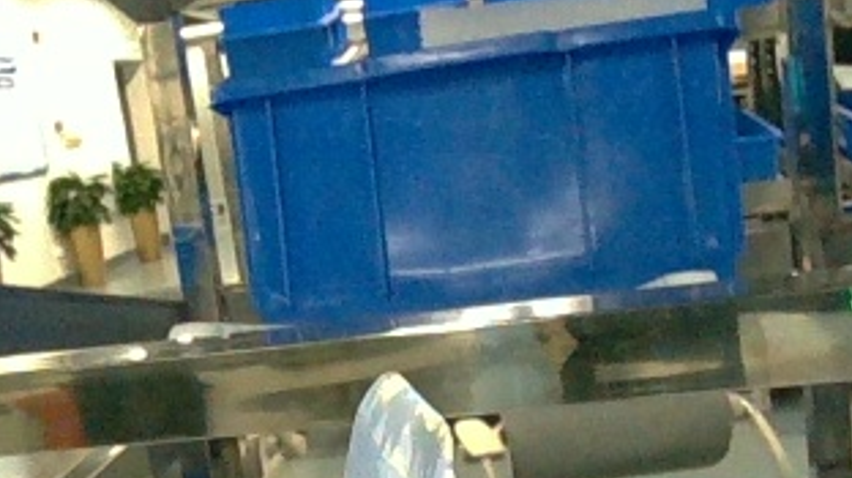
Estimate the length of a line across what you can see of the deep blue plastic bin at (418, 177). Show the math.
Physical span ≈ 32.9 cm
Endpoints: (243, 197), (732, 143)
Span in the image = sqrt((732 - 243)^2 + (197 - 143)^2) = 492 px
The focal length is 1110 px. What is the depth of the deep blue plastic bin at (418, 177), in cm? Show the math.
Distance from the camera = focal length * physical span / span in the image = 1110 * 32.9 / 492 = 74.2 cm
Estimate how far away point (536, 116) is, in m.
0.729
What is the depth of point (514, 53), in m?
0.719
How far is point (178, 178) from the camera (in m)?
1.190
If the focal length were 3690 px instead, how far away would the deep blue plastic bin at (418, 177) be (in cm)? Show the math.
Distance from the camera = focal length * physical span / span in the image = 3690 * 32.9 / 492 = 246.8 cm
